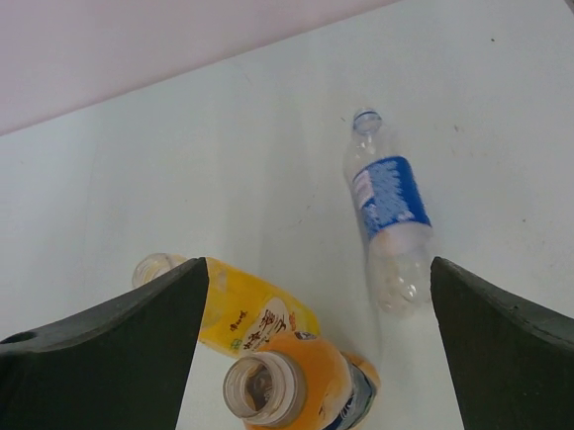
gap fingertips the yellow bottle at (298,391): 6.5 centimeters
